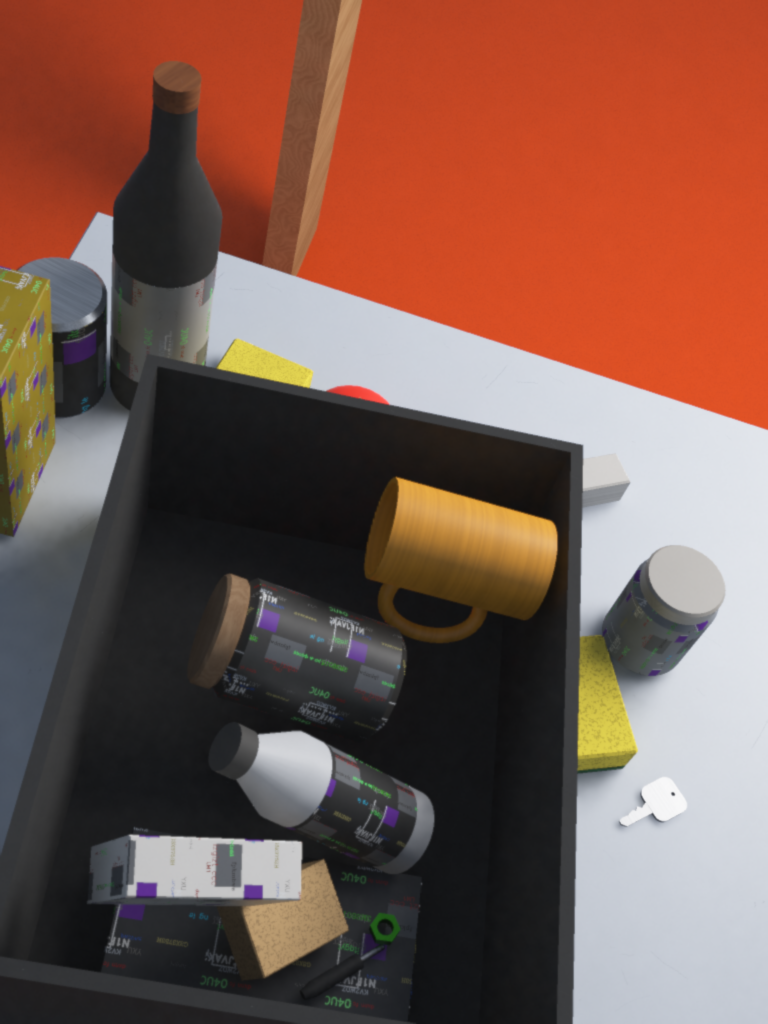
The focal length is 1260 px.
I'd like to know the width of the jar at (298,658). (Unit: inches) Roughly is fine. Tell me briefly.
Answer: The true width of the jar at (298,658) is 3 inches.
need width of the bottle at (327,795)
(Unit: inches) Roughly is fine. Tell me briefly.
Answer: In reality, the bottle at (327,795) is 2 inches wide.
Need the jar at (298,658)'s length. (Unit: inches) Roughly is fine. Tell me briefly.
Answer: The real-world length of the jar at (298,658) comes to approximately 5 inches.
